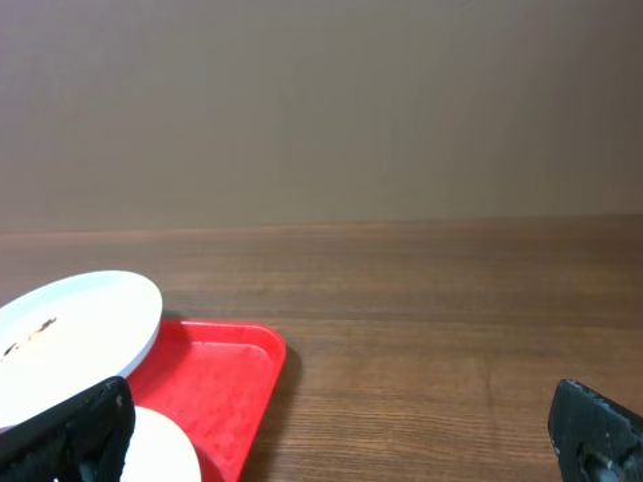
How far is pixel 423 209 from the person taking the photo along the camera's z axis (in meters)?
0.588

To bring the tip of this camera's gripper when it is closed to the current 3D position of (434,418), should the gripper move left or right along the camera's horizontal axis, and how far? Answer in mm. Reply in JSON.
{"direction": "right", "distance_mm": 77}

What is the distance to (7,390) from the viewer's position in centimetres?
37.1

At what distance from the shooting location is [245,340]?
39.6 cm

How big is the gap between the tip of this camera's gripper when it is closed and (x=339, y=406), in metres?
0.248

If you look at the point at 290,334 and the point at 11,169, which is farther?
the point at 11,169

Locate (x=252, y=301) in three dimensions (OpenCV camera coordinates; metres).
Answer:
(-0.072, 0.065, 0.465)

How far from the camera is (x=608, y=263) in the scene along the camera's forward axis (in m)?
0.459

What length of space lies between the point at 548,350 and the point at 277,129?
40.4 cm

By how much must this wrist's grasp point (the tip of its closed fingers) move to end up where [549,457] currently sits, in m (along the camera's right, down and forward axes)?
(0.141, 0.103, 0.173)

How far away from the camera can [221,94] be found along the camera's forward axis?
0.560m

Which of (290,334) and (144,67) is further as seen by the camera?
(144,67)

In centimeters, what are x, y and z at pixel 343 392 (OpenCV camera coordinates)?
(1.8, 11.8, 33.8)

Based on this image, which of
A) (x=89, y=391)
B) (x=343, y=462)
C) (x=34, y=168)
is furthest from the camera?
(x=34, y=168)

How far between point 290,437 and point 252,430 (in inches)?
1.05

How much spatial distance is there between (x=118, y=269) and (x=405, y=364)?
395mm

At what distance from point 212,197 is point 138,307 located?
237 mm

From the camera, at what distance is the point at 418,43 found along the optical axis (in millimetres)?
495

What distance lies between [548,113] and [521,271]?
199 millimetres

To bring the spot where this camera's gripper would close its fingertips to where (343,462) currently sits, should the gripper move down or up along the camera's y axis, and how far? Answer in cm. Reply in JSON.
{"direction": "down", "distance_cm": 11.0}

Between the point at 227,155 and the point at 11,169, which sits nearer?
the point at 227,155

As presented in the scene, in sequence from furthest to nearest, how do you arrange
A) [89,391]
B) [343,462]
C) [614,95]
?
[614,95]
[343,462]
[89,391]

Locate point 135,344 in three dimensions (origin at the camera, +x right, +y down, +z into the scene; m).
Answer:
(-0.156, 0.088, 0.373)

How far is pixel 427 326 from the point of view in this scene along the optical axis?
0.399 metres

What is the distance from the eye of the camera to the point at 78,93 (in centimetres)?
59.3

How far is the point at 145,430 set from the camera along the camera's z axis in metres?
0.298

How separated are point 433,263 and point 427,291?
59 millimetres
